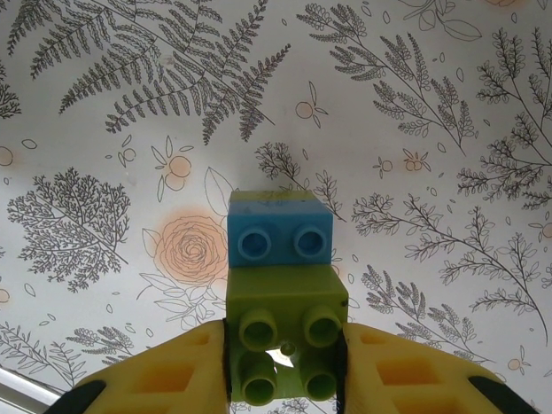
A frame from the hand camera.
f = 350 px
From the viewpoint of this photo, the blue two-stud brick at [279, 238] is 10.2 cm away.
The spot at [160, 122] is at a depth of 16.5 cm.
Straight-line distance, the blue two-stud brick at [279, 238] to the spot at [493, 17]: 16.2 cm.
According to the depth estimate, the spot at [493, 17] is 16.8 cm from the camera.
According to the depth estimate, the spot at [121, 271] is 18.0 cm from the camera.
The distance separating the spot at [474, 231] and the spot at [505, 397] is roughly 15.7 cm.
